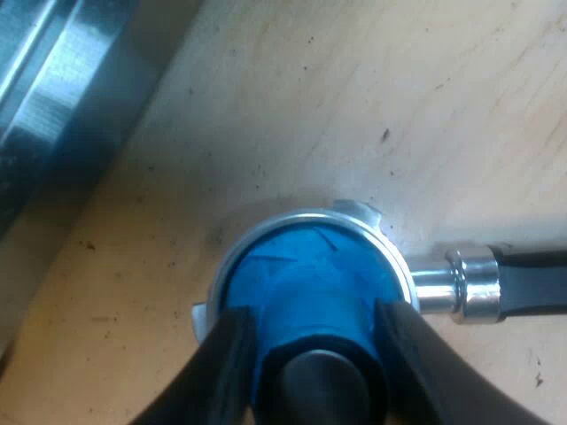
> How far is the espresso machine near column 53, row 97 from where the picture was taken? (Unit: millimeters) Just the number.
131
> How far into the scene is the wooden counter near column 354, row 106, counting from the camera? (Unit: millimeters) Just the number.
181
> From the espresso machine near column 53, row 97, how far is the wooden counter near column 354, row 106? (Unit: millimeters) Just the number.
94
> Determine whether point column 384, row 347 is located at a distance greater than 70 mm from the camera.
yes
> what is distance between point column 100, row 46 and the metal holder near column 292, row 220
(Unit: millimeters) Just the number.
65
